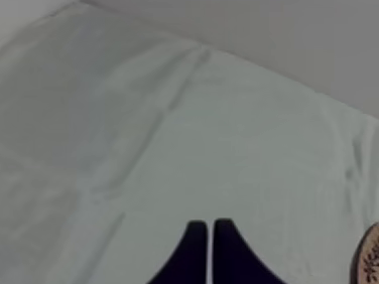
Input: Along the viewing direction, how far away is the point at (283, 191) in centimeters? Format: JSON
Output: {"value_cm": 41}
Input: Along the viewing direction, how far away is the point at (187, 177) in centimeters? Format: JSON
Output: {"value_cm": 40}
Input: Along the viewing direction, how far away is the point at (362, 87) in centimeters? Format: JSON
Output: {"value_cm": 58}
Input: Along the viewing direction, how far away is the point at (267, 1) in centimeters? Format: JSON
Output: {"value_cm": 56}
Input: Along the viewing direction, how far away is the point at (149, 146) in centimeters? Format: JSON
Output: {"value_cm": 42}
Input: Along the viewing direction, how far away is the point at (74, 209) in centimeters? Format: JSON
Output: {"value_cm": 34}
